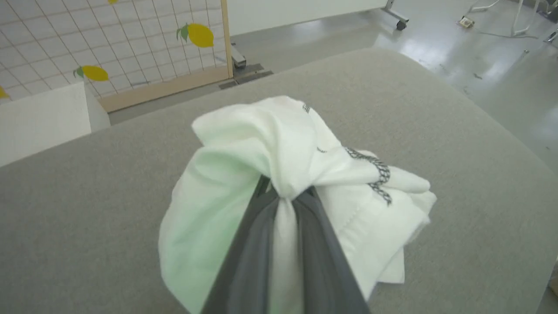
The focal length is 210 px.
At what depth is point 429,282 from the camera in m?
0.21

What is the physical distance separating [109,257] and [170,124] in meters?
0.17

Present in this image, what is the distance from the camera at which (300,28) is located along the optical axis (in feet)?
4.00

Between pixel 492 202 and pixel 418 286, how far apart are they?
0.579 feet

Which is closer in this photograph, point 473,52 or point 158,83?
point 158,83

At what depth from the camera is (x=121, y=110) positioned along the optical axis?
0.75 metres

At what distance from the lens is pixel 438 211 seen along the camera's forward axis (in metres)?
0.26

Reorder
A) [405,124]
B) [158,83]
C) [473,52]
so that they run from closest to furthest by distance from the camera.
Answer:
1. [405,124]
2. [158,83]
3. [473,52]

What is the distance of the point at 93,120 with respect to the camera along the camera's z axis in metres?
0.56

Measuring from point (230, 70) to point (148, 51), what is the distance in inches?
11.88

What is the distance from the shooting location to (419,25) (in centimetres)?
139.5

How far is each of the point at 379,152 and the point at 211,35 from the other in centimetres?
68.7

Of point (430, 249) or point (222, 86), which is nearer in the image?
point (430, 249)

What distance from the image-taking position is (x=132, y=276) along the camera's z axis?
0.18 meters

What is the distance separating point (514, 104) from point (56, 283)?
1696 millimetres

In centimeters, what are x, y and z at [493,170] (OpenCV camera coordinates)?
(32.4, 3.1, 30.7)

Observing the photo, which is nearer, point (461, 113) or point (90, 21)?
point (461, 113)

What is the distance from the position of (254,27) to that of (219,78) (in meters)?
0.32

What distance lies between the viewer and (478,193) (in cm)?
28.0

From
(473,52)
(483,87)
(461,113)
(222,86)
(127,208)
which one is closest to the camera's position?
(127,208)

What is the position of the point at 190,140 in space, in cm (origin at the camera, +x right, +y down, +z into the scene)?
(-11.1, -1.2, 27.0)

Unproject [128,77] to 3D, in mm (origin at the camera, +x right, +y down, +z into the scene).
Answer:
(-480, -234, 676)

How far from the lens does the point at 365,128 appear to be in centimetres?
31.6
